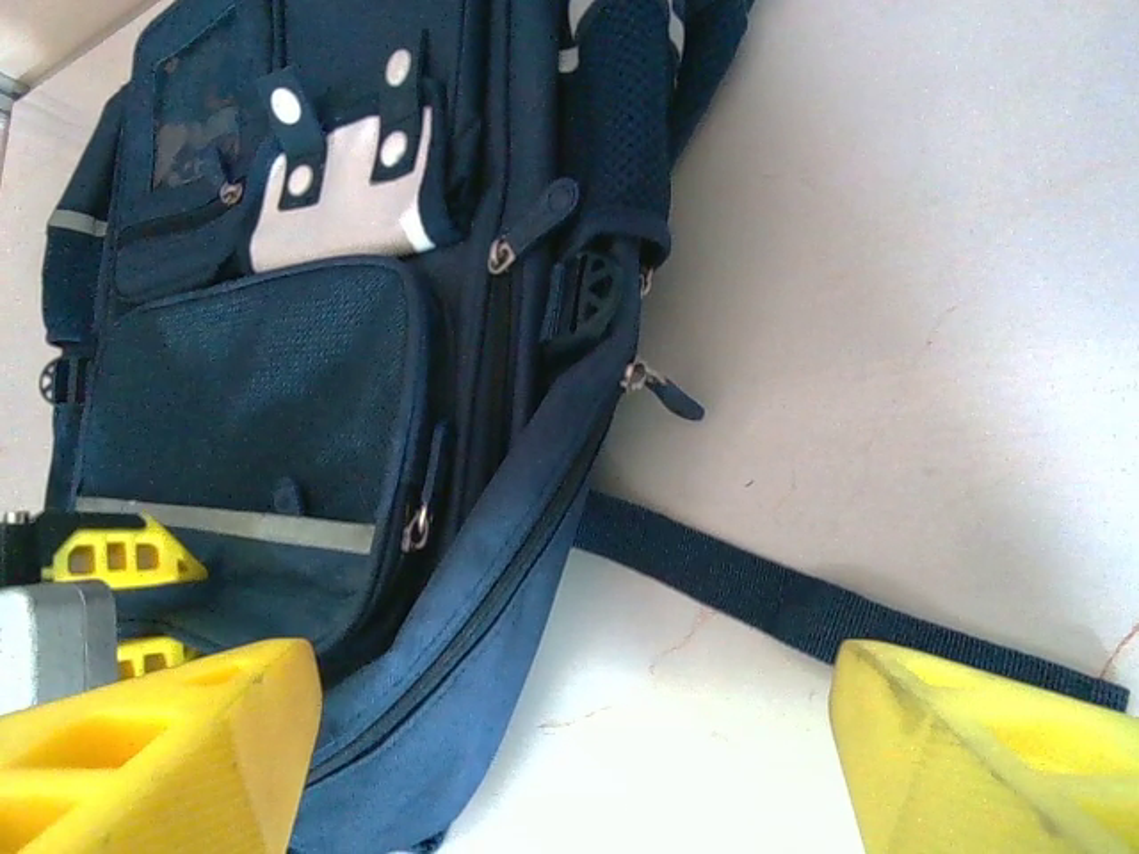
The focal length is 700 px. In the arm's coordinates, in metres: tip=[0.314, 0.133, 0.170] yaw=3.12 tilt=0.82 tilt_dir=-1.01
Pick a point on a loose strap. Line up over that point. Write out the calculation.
Loose strap: pixel (799, 596)
Spot straight below the gripper: (820, 611)
Offset right in the picture ≈ -0.006 m
Offset up in the picture ≈ 0.005 m
Picture right, in the arm's axes = (cos(yaw), sin(yaw)) = (cos(3.12), sin(3.12)) = (-1.000, 0.022)
Picture up, in the arm's axes = (-sin(yaw), cos(yaw)) = (-0.022, -1.000)
Move = offset right × picture right + offset up × picture up = -0.006 × (-1.000, 0.022) + 0.005 × (-0.022, -1.000) = (0.006, -0.005) m
Target = tip + move = (0.314, 0.133) + (0.006, -0.005) = (0.320, 0.128) m
Length of the move = √(0.006² + (-0.005)²) = 0.008 m
Already lined up (within 0.02 m)? 0.008 < 0.02, so yes
